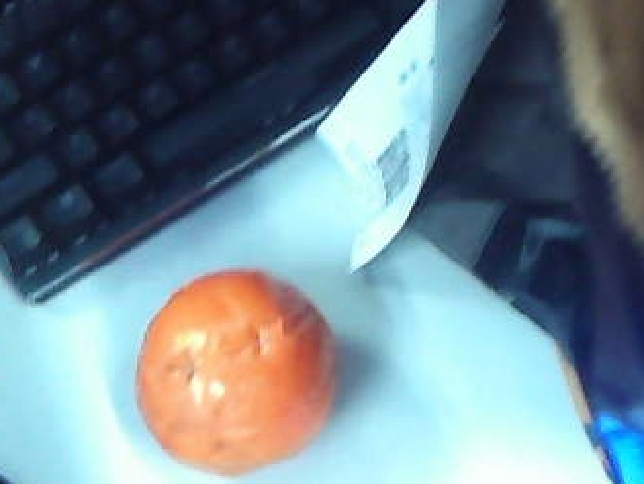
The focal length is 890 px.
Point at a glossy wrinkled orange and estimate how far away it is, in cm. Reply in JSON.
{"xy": [235, 365], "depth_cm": 31.1}
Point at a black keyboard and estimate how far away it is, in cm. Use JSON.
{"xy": [112, 65], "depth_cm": 37.8}
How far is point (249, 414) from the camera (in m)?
0.31
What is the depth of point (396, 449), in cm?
37.4
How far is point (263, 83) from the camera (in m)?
0.38
